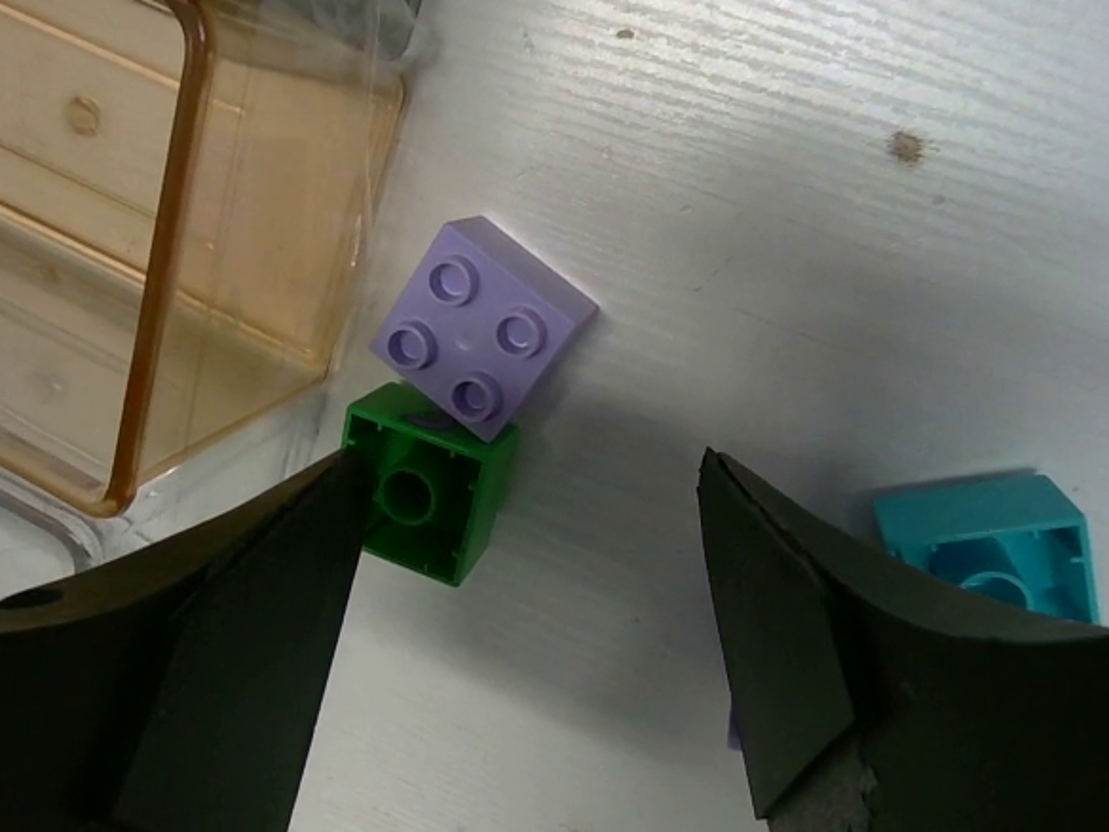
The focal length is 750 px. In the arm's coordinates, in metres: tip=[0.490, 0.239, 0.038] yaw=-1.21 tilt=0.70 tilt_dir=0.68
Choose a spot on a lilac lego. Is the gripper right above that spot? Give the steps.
Lilac lego: pixel (481, 323)
Going straight down, the gripper lands at: (556, 444)
Error right in the image ≈ -0.009 m
Error up in the image ≈ 0.029 m
Image right, in the arm's axes = (cos(yaw), sin(yaw)) = (cos(-1.21), sin(-1.21)) = (0.353, -0.936)
Image up, in the arm's axes = (-sin(yaw), cos(yaw)) = (0.936, 0.353)
Move = error right × image right + error up × image up = -0.009 × (0.353, -0.936) + 0.029 × (0.936, 0.353) = (0.024, 0.019) m
Goal = tip + move = (0.490, 0.239) + (0.024, 0.019) = (0.514, 0.258) m
Length of the move = √(0.024² + 0.019²) = 0.031 m
Lined up (within 0.02 m)? 0.031 ≥ 0.02, so no
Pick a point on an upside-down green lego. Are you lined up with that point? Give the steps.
Upside-down green lego: pixel (426, 498)
Going straight down, the gripper lands at: (556, 444)
Error right in the image ≈ -0.023 m
Error up in the image ≈ -0.008 m
Image right, in the arm's axes = (cos(yaw), sin(yaw)) = (cos(-1.21), sin(-1.21)) = (0.353, -0.936)
Image up, in the arm's axes = (-sin(yaw), cos(yaw)) = (0.936, 0.353)
Move = error right × image right + error up × image up = -0.023 × (0.353, -0.936) + (-0.008) × (0.936, 0.353) = (-0.016, 0.019) m
Goal = tip + move = (0.490, 0.239) + (-0.016, 0.019) = (0.474, 0.258) m
Length of the move = √((-0.016)² + 0.019²) = 0.025 m
Lined up (within 0.02 m)? 0.025 ≥ 0.02, so no
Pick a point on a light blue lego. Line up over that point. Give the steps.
Light blue lego: pixel (992, 542)
Going straight down, the gripper lands at: (556, 444)
Error right in the image ≈ 0.084 m
Error up in the image ≈ -0.004 m
Image right, in the arm's axes = (cos(yaw), sin(yaw)) = (cos(-1.21), sin(-1.21)) = (0.353, -0.936)
Image up, in the arm's axes = (-sin(yaw), cos(yaw)) = (0.936, 0.353)
Move = error right × image right + error up × image up = 0.084 × (0.353, -0.936) + (-0.004) × (0.936, 0.353) = (0.026, -0.080) m
Goal = tip + move = (0.490, 0.239) + (0.026, -0.080) = (0.516, 0.159) m
Length of the move = √(0.026² + (-0.080)²) = 0.084 m
Lined up before moving (within 0.02 m)? 0.084 ≥ 0.02, so no
